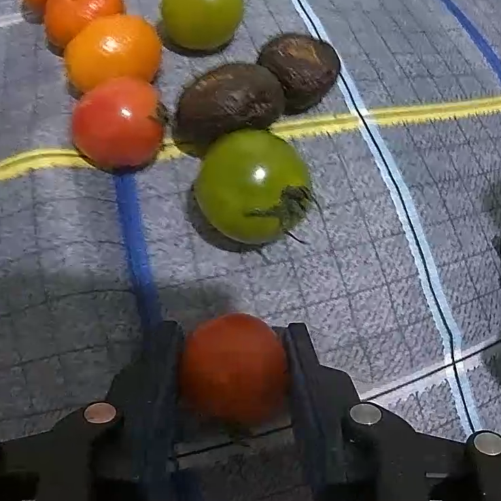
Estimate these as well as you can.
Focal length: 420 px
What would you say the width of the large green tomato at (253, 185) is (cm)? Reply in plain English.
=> The width across the large green tomato at (253, 185) works out to 3.5 centimetres.
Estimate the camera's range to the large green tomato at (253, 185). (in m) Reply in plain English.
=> The camera sees the large green tomato at (253, 185) at a depth of 0.119 metres.
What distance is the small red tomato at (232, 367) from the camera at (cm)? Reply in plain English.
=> The range from the camera to the small red tomato at (232, 367) is 9.8 centimetres.
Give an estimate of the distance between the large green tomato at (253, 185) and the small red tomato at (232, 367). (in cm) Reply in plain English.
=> The large green tomato at (253, 185) and the small red tomato at (232, 367) sit about 5.1 centimetres from each other.
